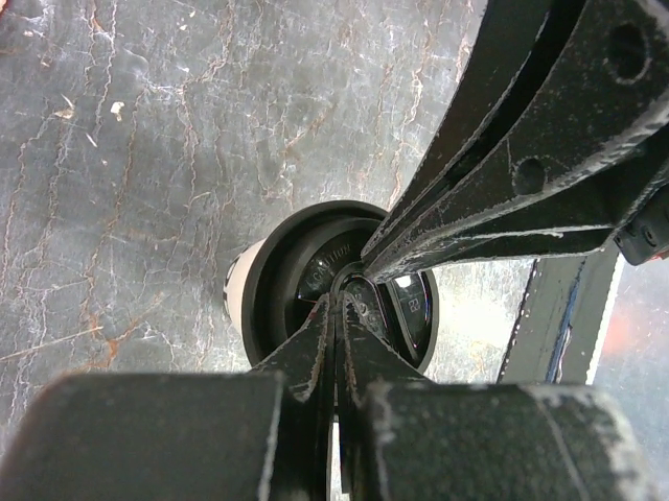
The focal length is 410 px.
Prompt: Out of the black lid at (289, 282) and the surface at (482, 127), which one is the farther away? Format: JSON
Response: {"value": "black lid at (289, 282)"}

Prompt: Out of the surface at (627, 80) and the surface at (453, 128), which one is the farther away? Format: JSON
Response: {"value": "surface at (453, 128)"}

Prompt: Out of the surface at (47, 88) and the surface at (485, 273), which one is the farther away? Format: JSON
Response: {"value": "surface at (485, 273)"}

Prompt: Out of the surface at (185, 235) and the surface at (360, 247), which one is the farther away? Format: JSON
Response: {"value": "surface at (185, 235)"}

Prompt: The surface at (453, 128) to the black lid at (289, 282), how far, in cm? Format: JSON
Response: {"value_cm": 7.6}

